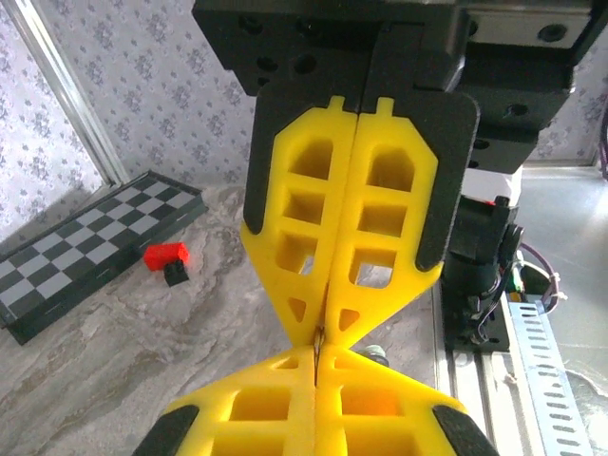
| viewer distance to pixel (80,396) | 17.5 in |
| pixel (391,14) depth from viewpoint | 3.3 in |
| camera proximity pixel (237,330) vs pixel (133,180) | pixel (237,330) |
